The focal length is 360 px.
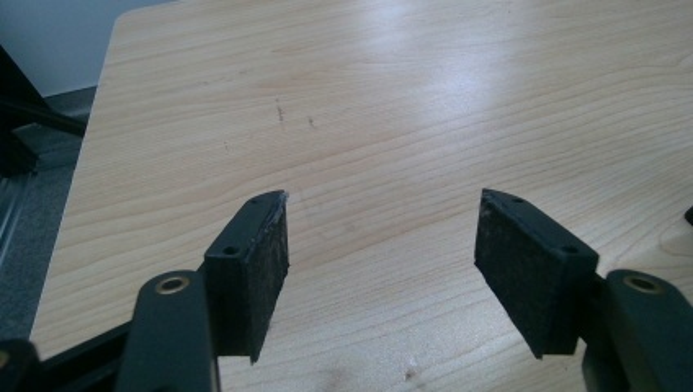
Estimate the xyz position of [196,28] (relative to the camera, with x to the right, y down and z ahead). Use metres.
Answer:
(-0.163, -0.182, 0.382)

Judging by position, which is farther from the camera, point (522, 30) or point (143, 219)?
point (522, 30)

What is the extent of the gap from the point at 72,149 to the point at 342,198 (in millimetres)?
1414

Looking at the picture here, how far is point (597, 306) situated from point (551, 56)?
0.298m

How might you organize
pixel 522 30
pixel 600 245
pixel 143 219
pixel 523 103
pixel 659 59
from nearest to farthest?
pixel 600 245 → pixel 143 219 → pixel 523 103 → pixel 659 59 → pixel 522 30

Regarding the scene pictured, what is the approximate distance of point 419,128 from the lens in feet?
0.823

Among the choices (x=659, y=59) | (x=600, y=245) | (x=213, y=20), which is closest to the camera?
(x=600, y=245)

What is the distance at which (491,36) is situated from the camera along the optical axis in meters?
0.326

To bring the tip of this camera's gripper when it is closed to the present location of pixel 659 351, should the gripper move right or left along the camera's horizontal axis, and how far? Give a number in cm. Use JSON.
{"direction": "right", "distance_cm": 3.5}

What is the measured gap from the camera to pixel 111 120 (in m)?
0.284

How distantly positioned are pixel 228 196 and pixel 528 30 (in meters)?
0.309

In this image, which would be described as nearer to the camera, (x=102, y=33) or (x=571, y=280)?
(x=571, y=280)

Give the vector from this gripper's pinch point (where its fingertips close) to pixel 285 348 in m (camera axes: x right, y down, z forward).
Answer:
(-0.038, 0.062, 0.046)

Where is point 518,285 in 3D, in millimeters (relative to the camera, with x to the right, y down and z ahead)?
(41, 21, 84)

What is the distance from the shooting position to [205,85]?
30.6cm

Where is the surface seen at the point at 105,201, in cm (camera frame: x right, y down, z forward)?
(-15.6, 0.4, 22.7)

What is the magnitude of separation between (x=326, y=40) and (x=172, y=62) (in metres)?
0.149

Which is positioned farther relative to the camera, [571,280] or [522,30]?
[522,30]

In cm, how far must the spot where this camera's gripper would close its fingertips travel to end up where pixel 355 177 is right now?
11.3

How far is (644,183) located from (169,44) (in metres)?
0.417

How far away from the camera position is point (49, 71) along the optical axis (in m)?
1.215

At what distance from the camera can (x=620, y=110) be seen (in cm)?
24.8

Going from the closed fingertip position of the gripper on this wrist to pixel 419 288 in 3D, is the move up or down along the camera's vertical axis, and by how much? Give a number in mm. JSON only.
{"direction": "down", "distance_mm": 38}

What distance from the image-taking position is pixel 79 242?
206 mm

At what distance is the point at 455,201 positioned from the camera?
0.207 meters

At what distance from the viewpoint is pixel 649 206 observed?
0.195m
